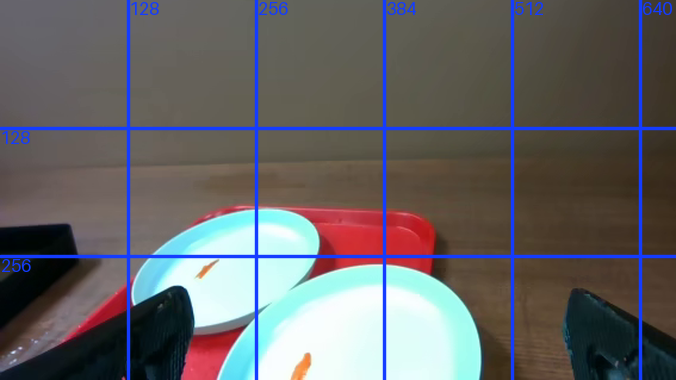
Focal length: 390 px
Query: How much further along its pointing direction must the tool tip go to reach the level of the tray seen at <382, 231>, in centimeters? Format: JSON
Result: {"answer_cm": 30.4}
